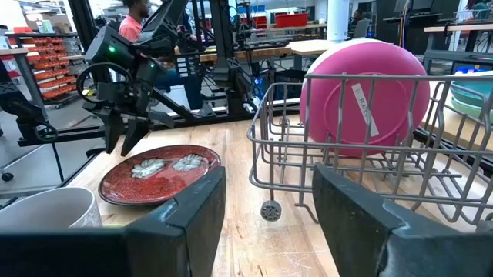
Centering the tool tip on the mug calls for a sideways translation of 22 cm to the left.
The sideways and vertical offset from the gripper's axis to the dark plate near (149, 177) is 18 cm to the left and 17 cm down.
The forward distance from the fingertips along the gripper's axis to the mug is 14 cm.
